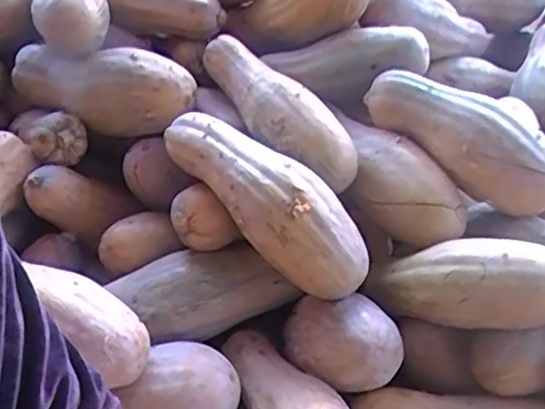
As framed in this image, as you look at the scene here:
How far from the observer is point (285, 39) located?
1.034 meters

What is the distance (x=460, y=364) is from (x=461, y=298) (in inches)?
4.89

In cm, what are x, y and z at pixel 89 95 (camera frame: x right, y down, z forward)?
(-31.4, -18.7, 105.7)

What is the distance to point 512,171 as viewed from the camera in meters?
0.834

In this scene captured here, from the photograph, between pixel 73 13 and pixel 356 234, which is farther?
pixel 73 13

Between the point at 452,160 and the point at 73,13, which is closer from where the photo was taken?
the point at 452,160

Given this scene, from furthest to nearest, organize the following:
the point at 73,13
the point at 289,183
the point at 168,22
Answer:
the point at 168,22, the point at 73,13, the point at 289,183

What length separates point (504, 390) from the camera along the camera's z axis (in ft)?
2.843

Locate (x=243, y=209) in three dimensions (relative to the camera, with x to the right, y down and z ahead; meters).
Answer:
(-0.041, 0.007, 0.857)

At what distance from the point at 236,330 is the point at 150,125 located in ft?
1.186

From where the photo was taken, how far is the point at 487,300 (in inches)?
32.36

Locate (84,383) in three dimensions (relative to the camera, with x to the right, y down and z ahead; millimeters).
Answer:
(-100, 95, 327)

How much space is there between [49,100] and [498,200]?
2.493 feet

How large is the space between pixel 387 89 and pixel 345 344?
0.387m

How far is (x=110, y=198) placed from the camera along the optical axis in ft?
3.480

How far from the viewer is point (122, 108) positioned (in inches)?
40.50

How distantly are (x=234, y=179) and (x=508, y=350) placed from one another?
43.8 centimetres

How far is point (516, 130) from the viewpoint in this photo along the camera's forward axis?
2.751ft

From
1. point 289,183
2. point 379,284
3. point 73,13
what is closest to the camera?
point 289,183

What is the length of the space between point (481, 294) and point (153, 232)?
1.664 ft

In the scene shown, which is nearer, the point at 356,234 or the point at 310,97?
the point at 356,234

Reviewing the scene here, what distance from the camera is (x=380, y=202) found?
0.920m

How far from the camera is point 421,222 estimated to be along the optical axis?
36.46 inches
